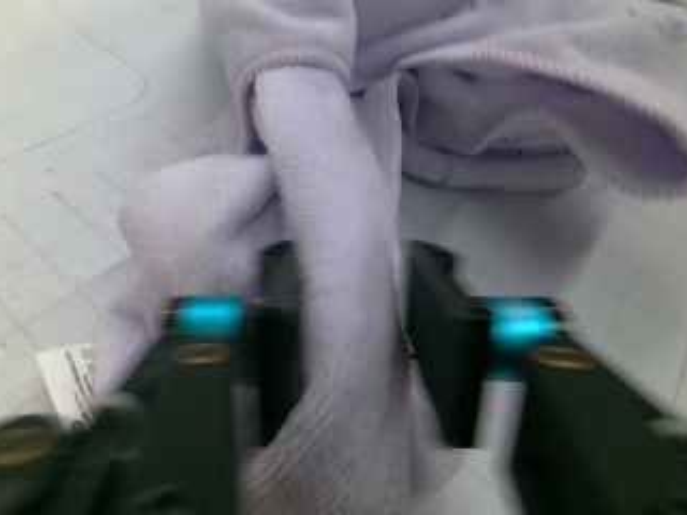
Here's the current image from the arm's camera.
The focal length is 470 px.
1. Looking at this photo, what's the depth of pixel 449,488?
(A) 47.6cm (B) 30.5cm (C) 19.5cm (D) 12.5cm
D
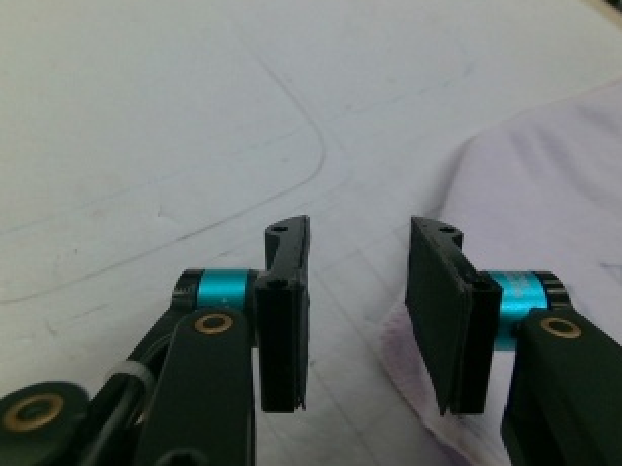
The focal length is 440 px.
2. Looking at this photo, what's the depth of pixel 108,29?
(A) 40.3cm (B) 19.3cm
B
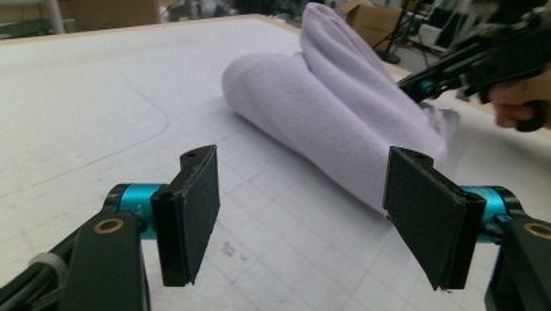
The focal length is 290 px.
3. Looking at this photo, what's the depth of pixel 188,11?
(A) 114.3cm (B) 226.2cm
B
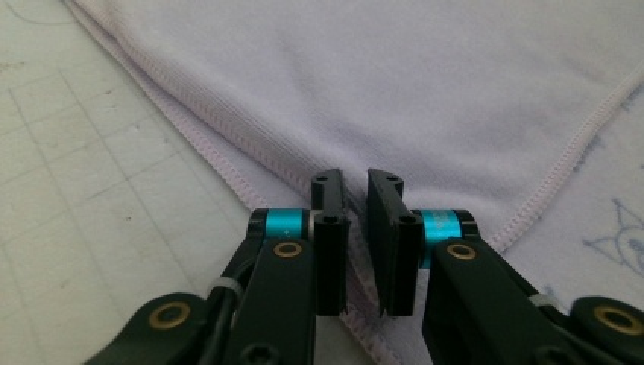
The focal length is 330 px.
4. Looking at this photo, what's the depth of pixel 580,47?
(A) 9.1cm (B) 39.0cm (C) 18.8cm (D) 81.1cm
C
